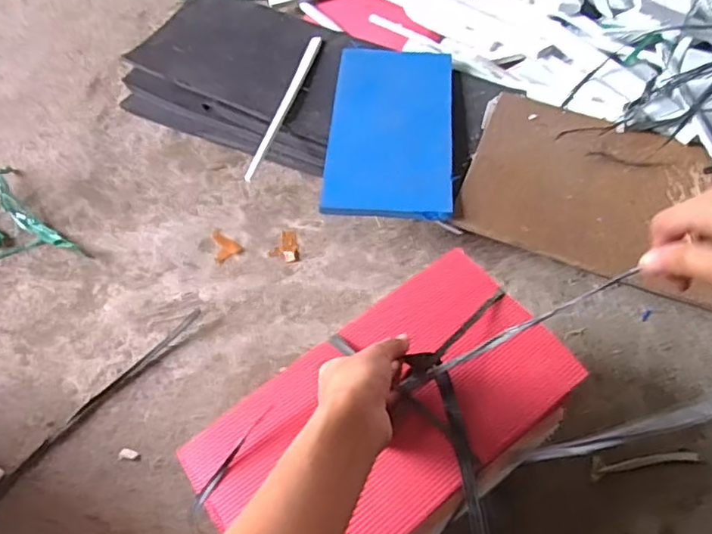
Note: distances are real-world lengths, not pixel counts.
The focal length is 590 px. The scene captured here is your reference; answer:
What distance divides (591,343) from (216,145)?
54.0cm

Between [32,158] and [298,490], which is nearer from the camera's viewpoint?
[298,490]

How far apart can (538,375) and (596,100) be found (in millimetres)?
435

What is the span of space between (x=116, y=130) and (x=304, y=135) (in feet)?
0.95

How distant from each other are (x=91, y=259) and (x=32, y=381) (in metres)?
0.16

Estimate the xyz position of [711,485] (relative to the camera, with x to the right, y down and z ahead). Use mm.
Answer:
(346, 213, 577)

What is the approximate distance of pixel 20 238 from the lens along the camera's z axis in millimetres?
739

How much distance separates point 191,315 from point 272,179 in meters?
0.22

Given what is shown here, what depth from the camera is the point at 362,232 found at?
0.74m

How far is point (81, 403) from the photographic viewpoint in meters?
0.63

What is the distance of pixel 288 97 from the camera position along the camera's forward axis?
772 millimetres

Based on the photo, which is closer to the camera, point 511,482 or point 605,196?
point 511,482

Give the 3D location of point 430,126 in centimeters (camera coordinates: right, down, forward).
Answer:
(9.3, -17.4, 72.6)

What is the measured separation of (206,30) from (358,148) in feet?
1.04

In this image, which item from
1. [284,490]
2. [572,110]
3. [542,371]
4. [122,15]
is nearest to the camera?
[284,490]

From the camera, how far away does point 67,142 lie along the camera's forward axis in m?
0.82

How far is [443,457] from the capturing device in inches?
17.02

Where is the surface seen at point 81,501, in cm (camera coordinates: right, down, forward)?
(-26.2, 22.4, 57.2)

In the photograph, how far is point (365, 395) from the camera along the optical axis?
0.34 m

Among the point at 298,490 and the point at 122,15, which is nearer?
the point at 298,490

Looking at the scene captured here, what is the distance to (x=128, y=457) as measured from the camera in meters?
0.60

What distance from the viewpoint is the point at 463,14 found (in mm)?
857

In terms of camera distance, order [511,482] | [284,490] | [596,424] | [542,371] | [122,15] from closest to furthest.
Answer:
[284,490] < [542,371] < [511,482] < [596,424] < [122,15]
